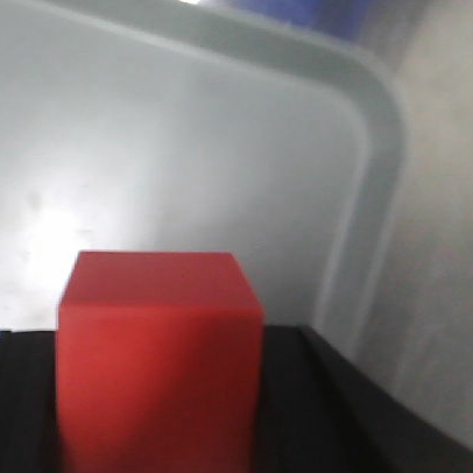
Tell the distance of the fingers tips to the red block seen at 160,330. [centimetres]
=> roughly 2.6 cm
